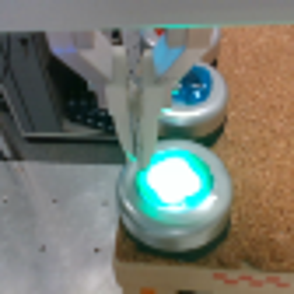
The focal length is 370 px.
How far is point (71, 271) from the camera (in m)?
0.64
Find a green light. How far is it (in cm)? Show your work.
Position in the image: (176, 176)
Edges: (138, 178), (211, 178)
Span in pixels = 211 - 138 = 73 px
True span ≈ 4.2 cm
Distance = focal length × true span / span in pixels = 370 × 4.2 / 73 = 21.3 cm
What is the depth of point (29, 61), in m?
1.55
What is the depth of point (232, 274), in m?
0.22
